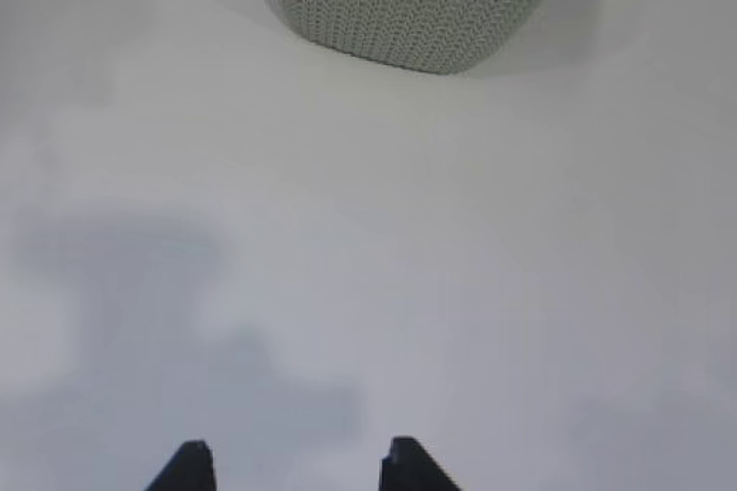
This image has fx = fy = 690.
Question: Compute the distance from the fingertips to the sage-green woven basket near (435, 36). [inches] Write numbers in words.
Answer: Eleven inches

